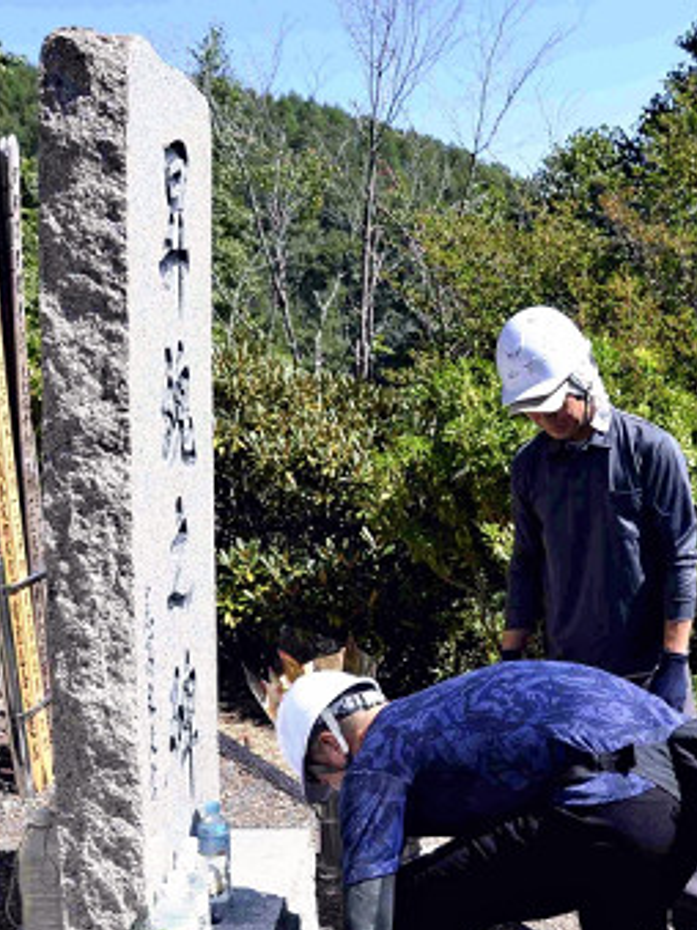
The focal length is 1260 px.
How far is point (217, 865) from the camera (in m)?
3.623
